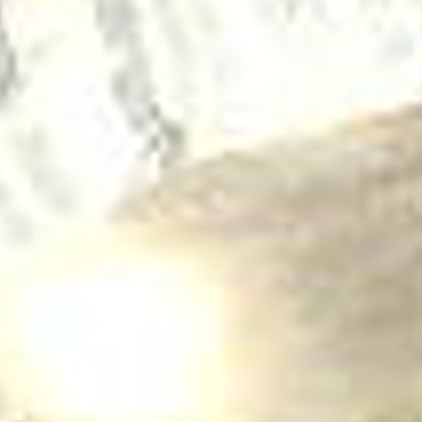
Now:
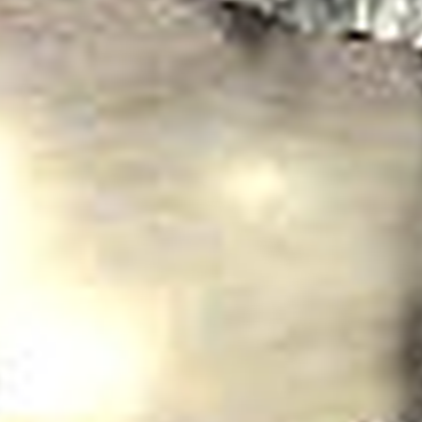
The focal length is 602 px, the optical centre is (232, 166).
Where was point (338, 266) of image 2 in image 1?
out of view
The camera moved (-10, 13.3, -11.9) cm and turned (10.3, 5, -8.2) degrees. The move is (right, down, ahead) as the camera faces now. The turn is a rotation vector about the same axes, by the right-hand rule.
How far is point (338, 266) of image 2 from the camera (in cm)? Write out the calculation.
Match in image 1: out of view, so can't triangulate
Depth ≈ 34.7 cm
